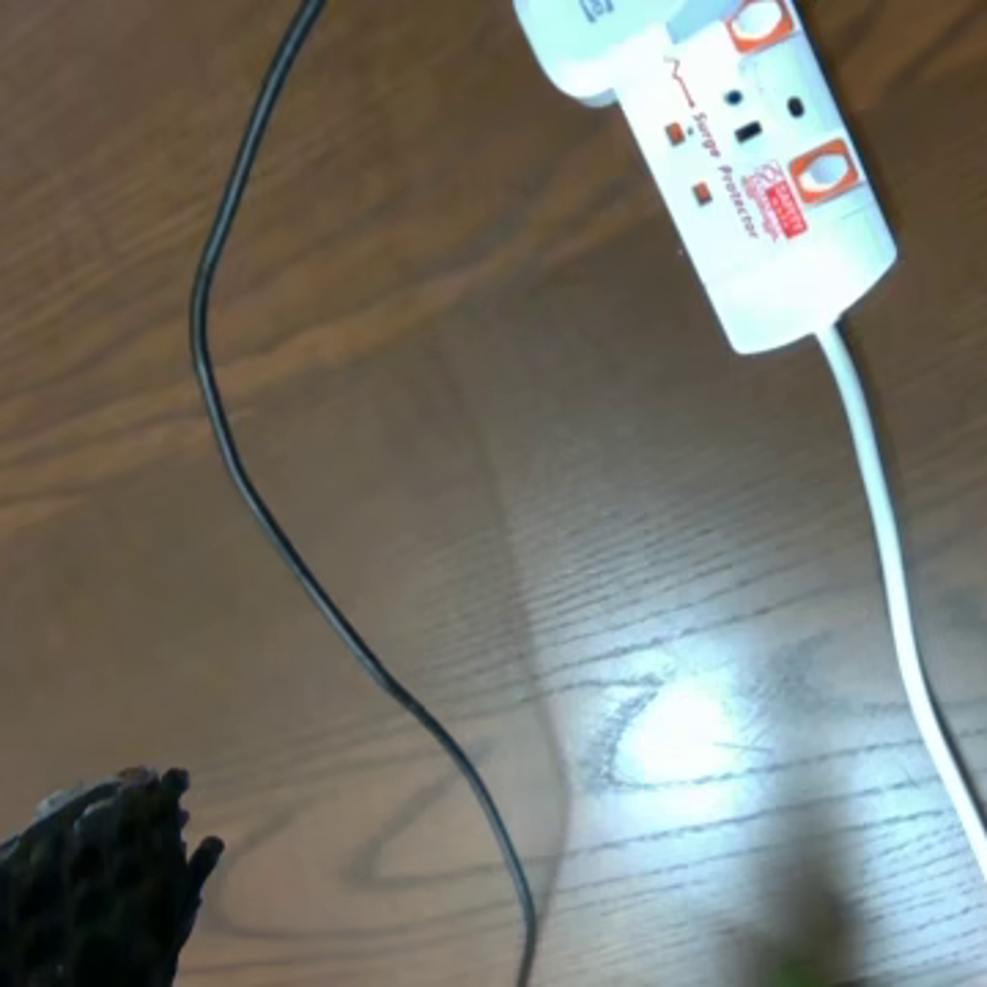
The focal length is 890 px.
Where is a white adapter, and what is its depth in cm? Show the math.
Position in the image: (705, 67)
Endpoints: (654, 176), (817, 65)
Size in pixels = sqrt((817 - 654)^2 + (176 - 65)^2) = 197 px
Real size ≈ 6.5 cm
Depth = focal length * real size / size in pixels = 890 * 6.5 / 197 = 29.4 cm
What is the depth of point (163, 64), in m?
0.361
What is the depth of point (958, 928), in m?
0.388
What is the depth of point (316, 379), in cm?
38.2
